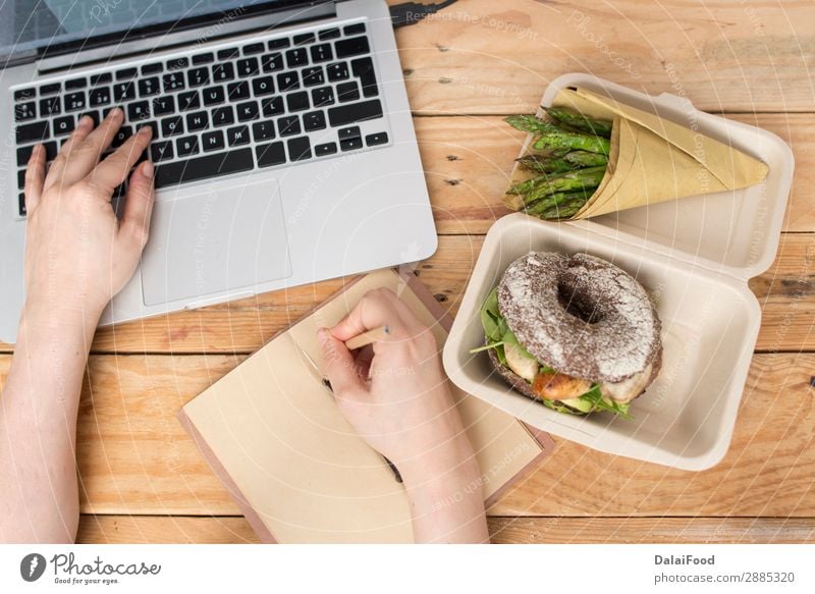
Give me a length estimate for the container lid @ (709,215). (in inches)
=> 7.7 in
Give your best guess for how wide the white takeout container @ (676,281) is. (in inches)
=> 7.5 in
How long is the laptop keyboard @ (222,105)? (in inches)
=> 10.4 in
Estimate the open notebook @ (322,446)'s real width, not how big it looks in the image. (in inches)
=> 7.0 in
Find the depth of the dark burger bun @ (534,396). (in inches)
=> 23.9 in
